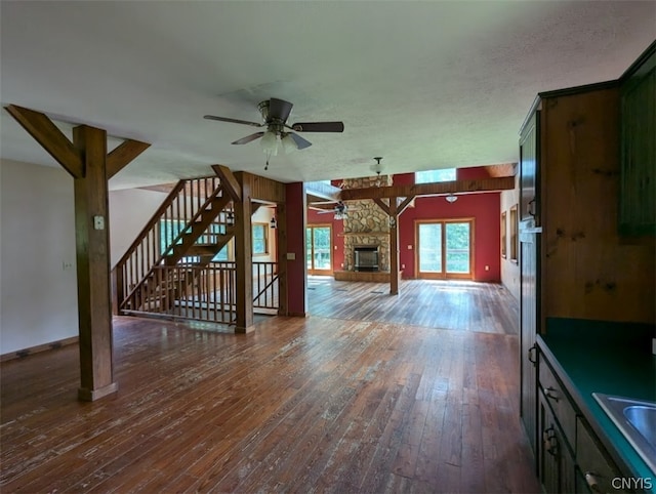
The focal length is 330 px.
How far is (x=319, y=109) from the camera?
8.84 feet

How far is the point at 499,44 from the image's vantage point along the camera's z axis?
184cm

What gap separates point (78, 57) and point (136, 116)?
925 millimetres

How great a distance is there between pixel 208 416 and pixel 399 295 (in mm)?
6274

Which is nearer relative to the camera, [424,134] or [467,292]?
[424,134]

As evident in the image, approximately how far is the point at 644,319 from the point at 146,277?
6.70 metres

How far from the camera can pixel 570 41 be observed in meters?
1.82

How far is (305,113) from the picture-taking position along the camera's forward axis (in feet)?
9.12

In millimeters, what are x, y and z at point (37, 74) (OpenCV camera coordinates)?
(-1824, -1084, 2066)

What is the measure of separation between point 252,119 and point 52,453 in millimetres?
2850

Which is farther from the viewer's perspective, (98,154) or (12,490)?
(98,154)

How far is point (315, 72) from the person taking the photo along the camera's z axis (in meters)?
2.10

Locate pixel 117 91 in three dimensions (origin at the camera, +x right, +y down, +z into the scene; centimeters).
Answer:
(-149, -110, 233)

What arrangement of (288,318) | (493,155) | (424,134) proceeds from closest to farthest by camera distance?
(424,134) → (493,155) → (288,318)

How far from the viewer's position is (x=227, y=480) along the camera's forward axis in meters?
1.94

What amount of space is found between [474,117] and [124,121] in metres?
3.11

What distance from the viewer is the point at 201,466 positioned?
2053mm

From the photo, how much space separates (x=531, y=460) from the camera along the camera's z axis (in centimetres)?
206

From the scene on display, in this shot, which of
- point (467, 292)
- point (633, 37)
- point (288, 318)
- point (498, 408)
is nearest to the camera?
point (633, 37)

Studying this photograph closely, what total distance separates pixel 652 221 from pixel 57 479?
339 centimetres

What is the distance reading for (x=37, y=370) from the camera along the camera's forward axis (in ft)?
12.1

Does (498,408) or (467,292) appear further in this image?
(467,292)

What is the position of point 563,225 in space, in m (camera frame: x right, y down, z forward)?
(1.28, -0.11, 1.80)
